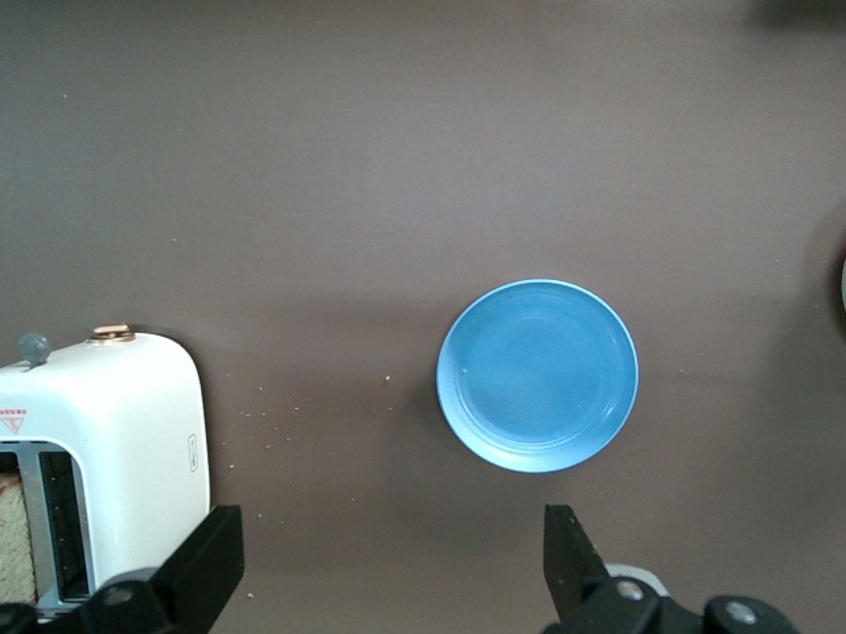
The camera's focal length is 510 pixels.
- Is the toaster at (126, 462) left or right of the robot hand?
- left
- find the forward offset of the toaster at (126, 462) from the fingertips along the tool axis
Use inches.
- 9 in
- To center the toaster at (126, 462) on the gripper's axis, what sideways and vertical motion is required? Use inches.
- left: 9 in and down: 3 in
